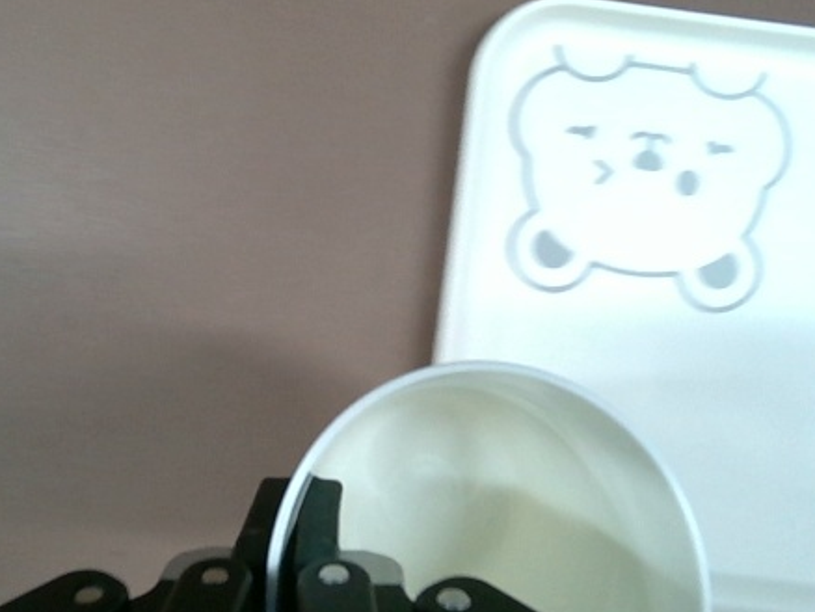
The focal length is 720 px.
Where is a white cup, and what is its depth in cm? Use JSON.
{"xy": [486, 471], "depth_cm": 19.5}
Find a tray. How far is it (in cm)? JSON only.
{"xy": [693, 226], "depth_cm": 26.3}
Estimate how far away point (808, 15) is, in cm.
26.5
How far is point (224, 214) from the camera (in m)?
0.265
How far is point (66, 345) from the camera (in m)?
0.265
